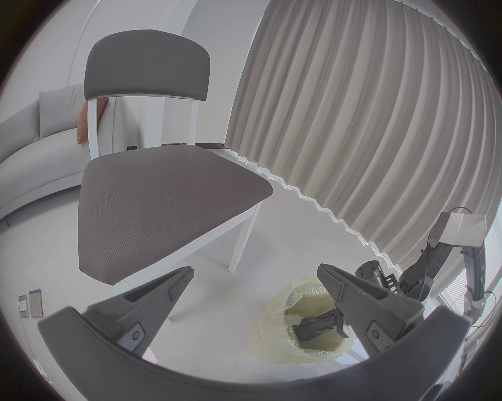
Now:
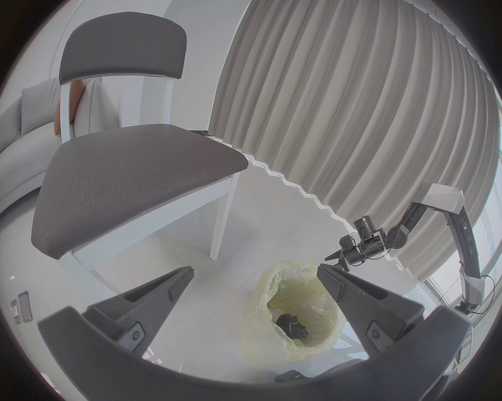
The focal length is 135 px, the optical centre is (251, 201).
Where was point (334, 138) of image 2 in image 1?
[348, 152]
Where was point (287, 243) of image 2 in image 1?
[302, 258]
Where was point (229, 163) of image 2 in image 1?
[257, 191]
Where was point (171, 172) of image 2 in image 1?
[211, 203]
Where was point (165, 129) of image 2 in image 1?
[192, 151]
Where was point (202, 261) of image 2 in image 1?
[221, 273]
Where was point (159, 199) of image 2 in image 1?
[203, 229]
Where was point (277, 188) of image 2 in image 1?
[293, 202]
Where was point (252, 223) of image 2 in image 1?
[268, 238]
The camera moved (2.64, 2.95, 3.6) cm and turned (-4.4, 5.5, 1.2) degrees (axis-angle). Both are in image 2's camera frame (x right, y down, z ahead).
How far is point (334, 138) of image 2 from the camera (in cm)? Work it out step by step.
Match in image 1: (348, 152)
Lens distortion: too large to triangulate
Depth by eye ≈ 102.2 cm
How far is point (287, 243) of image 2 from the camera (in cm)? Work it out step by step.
Match in image 1: (302, 258)
Lens distortion: too large to triangulate
Depth by eye ≈ 74.5 cm
